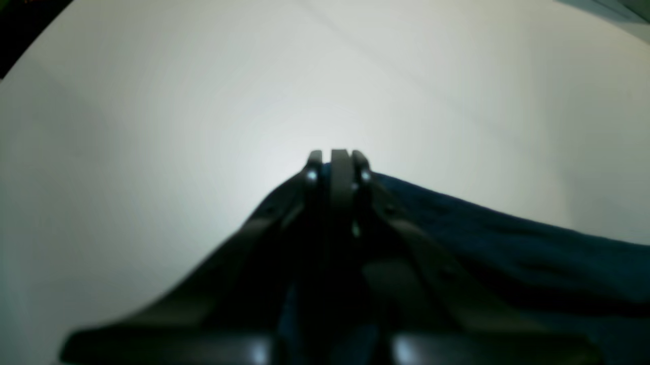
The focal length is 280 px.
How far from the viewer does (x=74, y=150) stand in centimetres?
24.6

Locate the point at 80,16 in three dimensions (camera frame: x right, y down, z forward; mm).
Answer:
(-302, -204, 326)

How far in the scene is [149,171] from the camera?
24.0 centimetres

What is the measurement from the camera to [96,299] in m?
0.189

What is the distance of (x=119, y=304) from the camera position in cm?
18.8

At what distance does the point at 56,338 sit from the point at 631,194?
1.569ft

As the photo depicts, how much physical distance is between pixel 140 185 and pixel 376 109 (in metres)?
0.230

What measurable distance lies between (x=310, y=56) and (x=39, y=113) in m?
0.277

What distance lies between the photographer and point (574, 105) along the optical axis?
12.05 inches

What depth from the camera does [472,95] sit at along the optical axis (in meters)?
0.305

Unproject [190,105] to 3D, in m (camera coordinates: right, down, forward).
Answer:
(-0.142, -0.081, 0.279)

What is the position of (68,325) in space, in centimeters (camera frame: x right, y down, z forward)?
(-17.5, 9.4, 18.1)

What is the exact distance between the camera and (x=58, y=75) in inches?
11.09

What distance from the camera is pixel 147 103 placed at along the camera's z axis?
0.276 meters

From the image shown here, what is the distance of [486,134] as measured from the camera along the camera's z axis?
0.914 feet

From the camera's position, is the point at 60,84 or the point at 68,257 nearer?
the point at 68,257

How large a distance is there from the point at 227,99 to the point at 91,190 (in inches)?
5.68

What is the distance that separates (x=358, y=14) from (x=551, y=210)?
0.327 m

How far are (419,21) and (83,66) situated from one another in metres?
0.406

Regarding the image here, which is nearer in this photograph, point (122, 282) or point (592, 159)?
point (122, 282)
